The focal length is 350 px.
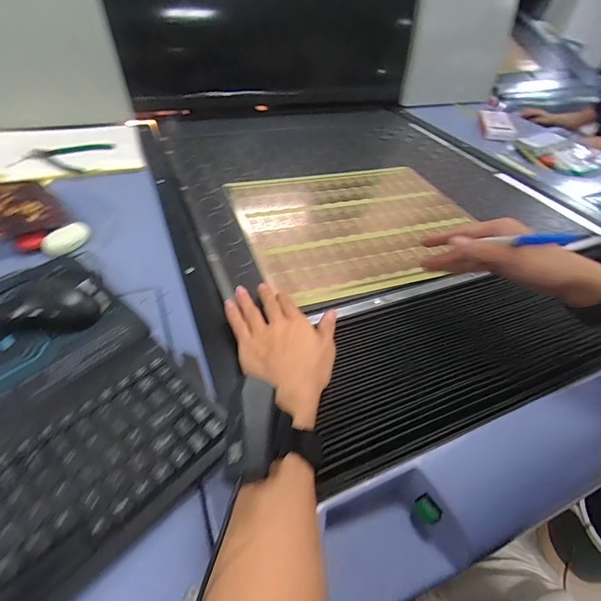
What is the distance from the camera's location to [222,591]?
8.05 inches

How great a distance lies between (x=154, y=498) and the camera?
26.7 cm

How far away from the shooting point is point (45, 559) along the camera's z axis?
23.5 cm

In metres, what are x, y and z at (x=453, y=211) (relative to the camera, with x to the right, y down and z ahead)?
(0.288, -0.168, 0.658)

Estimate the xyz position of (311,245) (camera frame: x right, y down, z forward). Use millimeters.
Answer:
(17, -86, 546)

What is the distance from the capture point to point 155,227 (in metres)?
0.55

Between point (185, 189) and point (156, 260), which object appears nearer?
point (156, 260)

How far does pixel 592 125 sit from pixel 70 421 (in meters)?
2.44

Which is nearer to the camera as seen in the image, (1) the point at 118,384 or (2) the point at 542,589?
(1) the point at 118,384

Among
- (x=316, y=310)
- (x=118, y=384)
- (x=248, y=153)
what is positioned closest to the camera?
(x=118, y=384)

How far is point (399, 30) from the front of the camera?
1439 millimetres

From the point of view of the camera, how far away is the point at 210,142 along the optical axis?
81.0 cm

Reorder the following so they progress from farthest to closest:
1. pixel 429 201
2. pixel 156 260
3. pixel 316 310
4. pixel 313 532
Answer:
pixel 429 201, pixel 156 260, pixel 316 310, pixel 313 532

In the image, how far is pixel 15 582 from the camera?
0.23 meters

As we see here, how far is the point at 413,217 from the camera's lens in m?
0.63

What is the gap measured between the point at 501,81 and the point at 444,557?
2220 mm

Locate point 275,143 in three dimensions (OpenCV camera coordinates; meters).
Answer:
(-0.059, -0.367, 0.815)

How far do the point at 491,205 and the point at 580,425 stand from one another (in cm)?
48.3

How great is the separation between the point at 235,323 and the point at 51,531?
22.5 centimetres

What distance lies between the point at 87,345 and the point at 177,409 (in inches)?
5.80

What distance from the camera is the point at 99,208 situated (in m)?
0.58

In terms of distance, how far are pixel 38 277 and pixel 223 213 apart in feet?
0.92
